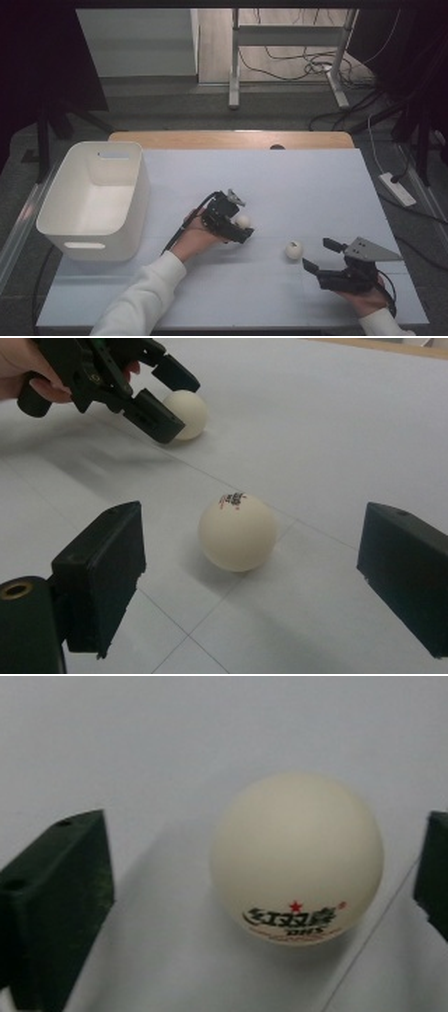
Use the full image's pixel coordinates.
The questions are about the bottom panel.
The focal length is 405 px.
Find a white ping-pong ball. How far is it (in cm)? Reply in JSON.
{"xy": [297, 859], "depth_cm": 7.6}
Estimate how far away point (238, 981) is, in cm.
10.3
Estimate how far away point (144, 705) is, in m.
0.128
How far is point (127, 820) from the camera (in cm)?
11.4
